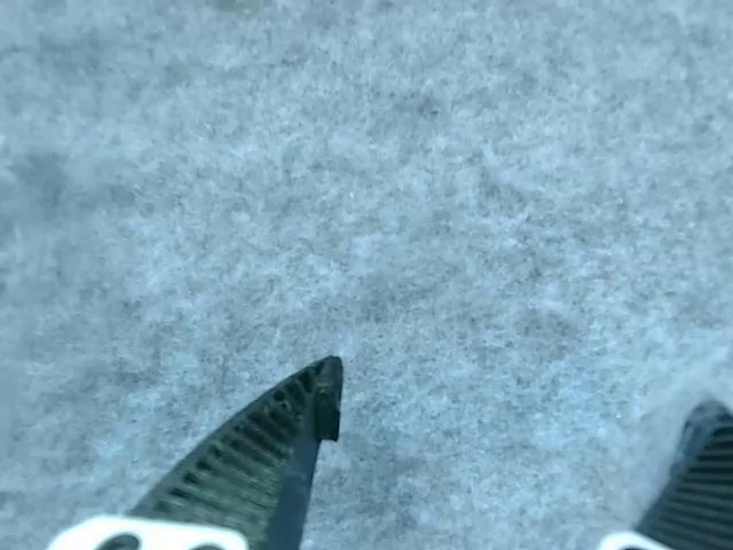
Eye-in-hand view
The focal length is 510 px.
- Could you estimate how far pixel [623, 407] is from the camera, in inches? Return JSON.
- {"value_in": 5}
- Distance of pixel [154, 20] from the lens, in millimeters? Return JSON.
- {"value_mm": 151}
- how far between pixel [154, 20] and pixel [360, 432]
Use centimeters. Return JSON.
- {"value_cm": 13}
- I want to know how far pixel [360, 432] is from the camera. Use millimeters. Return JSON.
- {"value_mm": 132}
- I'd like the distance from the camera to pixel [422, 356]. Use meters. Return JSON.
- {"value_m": 0.13}
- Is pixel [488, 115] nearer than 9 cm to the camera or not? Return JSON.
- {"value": false}
